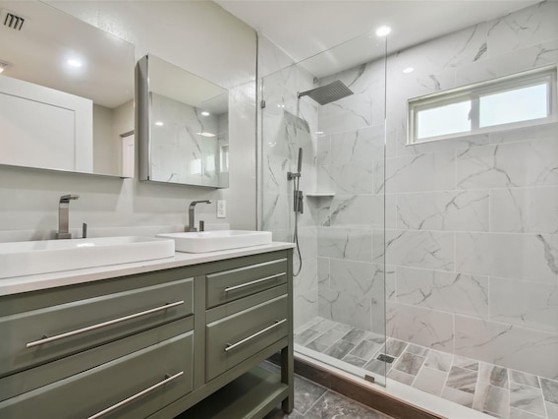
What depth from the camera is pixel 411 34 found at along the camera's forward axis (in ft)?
7.39

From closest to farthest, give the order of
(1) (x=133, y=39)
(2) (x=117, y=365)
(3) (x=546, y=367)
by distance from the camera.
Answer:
(2) (x=117, y=365) → (1) (x=133, y=39) → (3) (x=546, y=367)

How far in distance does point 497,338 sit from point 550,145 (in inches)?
55.5

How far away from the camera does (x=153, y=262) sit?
99 cm

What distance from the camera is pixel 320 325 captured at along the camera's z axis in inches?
95.6

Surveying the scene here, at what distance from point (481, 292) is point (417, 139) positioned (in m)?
1.34

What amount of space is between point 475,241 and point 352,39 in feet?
5.97

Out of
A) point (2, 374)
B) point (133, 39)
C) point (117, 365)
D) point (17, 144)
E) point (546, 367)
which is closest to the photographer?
point (2, 374)

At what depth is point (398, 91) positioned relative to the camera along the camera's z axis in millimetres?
2476

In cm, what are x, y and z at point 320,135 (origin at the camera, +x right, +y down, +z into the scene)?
(38, -68, 249)

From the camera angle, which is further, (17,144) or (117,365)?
(17,144)

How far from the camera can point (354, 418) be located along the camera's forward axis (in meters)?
1.48

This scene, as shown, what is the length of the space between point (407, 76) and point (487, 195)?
47.8 inches

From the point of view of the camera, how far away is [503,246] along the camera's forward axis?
6.62 feet

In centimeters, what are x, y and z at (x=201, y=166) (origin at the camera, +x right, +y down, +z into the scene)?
(-50, -28, 176)

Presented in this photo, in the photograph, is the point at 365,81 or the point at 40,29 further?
the point at 365,81

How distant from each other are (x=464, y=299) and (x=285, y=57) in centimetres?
254

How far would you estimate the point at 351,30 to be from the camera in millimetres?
2216

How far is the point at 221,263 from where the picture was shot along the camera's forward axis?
1197mm

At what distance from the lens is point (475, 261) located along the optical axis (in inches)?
83.3

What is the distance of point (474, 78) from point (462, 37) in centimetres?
35

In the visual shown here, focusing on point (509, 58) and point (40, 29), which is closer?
point (40, 29)

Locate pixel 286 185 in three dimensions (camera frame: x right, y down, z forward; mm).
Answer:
(64, -214, 2431)
